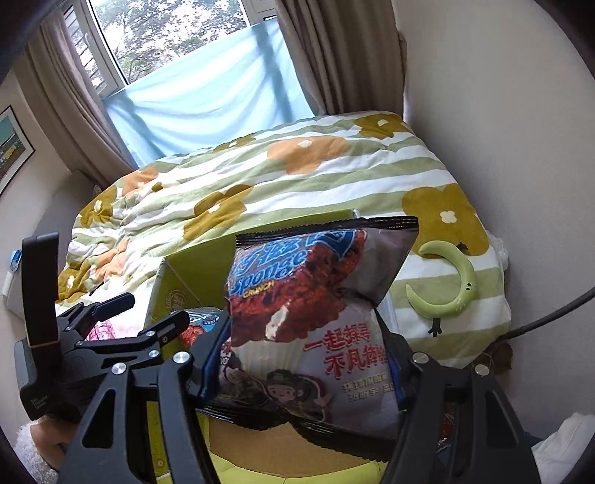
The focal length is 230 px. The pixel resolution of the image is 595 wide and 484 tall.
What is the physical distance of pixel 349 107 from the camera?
105.8 cm

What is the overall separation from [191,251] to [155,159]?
60.16 inches

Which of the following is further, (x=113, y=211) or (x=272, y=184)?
(x=113, y=211)

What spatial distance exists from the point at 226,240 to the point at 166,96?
1.391 m

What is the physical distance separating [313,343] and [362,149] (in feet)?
2.699

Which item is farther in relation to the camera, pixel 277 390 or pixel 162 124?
pixel 162 124

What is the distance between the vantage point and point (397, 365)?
7.1 centimetres

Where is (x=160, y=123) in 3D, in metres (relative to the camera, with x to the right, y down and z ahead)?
(-0.904, -0.849, 1.103)

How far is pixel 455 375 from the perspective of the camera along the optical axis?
0.205ft

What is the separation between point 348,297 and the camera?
0.281 feet

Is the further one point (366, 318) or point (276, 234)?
point (276, 234)

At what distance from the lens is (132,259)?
774 mm

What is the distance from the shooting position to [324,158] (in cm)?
76.5

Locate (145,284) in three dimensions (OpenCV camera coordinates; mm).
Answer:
(-548, 109, 680)

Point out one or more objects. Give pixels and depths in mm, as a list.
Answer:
- Sponge Crunch bag (316, 316): 75 mm
- green crescent toy (467, 273): 417 mm
- box (193, 260): 269 mm

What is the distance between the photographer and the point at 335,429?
6.3cm

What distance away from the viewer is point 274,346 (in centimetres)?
7.0

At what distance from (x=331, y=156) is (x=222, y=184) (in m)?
0.427
